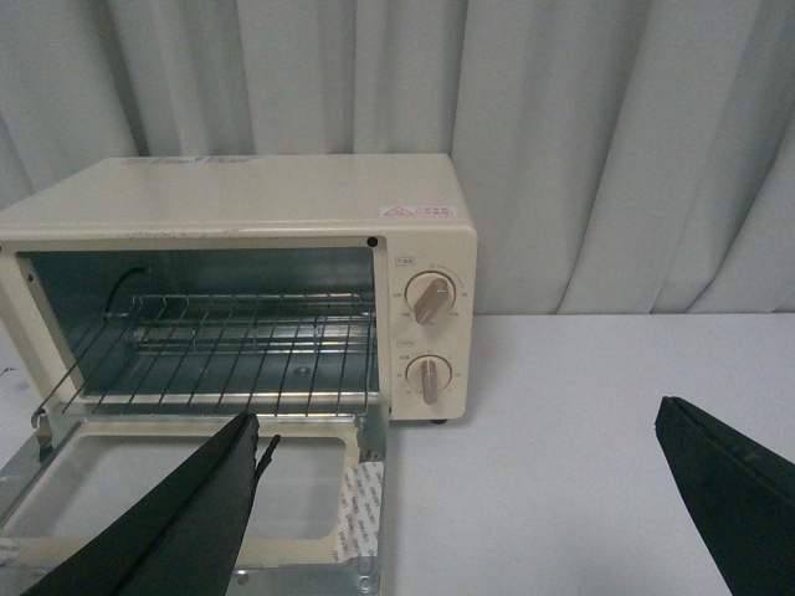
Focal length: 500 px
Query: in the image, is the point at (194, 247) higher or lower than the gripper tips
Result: The point at (194, 247) is higher in the image.
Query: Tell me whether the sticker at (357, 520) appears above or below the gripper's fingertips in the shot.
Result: The sticker at (357, 520) appears below the gripper's fingertips in the shot.
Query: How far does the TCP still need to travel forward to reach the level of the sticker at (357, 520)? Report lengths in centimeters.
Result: Roughly 14.0 centimeters.
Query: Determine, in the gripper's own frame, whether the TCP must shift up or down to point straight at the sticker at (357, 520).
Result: It's down.
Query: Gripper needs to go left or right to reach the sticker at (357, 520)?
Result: My answer: left.
